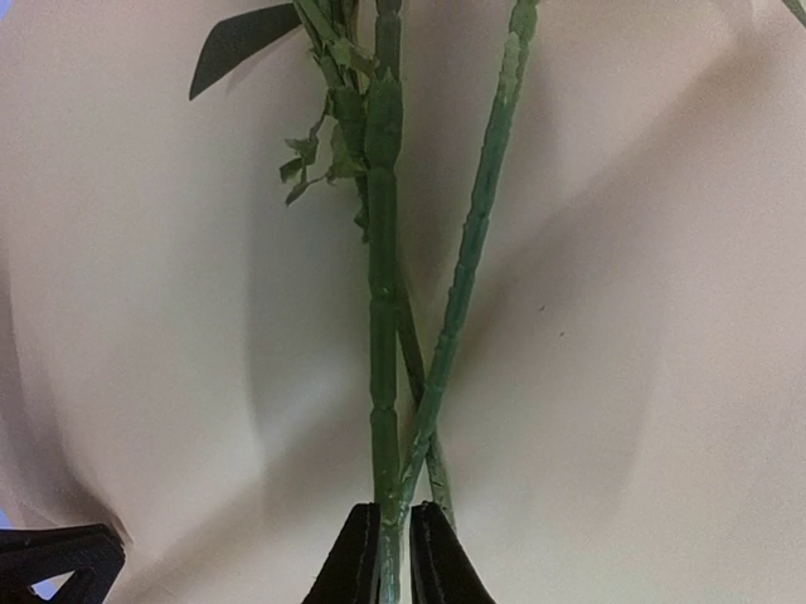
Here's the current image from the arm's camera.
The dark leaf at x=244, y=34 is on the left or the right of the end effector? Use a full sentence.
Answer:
Relative to my fingers, the dark leaf at x=244, y=34 is on my left.
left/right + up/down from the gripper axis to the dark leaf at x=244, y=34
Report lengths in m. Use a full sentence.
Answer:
Aligning the claw with the dark leaf at x=244, y=34 in the end effector's frame takes 0.047 m left and 0.111 m up.
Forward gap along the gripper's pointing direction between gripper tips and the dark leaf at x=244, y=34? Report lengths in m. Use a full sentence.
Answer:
Along where the gripper points, the separation between its tips and the dark leaf at x=244, y=34 is 0.071 m.
